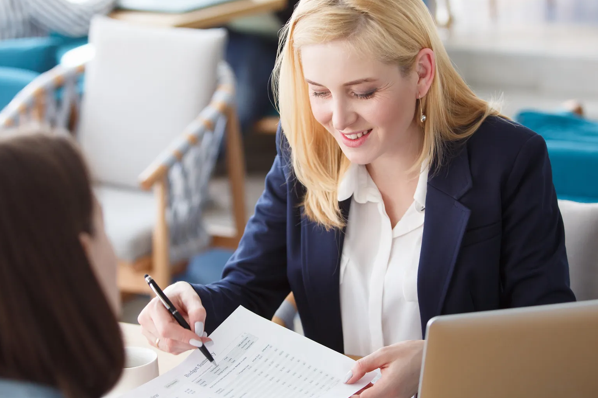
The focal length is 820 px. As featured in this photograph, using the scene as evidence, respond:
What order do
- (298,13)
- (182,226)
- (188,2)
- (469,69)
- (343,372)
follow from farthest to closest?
(469,69) > (188,2) > (182,226) > (298,13) > (343,372)

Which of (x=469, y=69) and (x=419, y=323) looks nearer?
(x=419, y=323)

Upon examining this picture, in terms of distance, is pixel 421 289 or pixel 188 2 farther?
pixel 188 2

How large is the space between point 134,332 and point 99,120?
1.85 m

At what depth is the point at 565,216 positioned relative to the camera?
1.63 meters

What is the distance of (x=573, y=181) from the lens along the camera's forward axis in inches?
82.6

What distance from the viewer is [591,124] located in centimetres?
240

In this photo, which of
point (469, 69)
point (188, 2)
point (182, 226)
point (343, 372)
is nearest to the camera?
point (343, 372)

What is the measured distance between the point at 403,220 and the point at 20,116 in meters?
1.99

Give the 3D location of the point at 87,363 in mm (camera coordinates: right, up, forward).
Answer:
(-195, -152, 747)

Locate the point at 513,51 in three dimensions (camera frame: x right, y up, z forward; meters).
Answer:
(1.49, 1.03, 5.68)

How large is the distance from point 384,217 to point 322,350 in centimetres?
41

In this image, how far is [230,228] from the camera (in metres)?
3.89

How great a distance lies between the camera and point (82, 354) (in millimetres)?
740

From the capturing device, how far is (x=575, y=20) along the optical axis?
6.36m

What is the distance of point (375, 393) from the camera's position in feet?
3.78

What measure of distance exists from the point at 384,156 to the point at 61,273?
95 cm

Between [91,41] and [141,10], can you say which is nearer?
[91,41]

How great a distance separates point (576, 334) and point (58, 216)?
1.98ft

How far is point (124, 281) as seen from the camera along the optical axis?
287 cm

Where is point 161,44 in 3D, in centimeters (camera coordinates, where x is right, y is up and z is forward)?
(-53, 59, 314)

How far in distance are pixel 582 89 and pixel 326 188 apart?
14.4 ft

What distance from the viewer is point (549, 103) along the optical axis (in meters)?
5.28
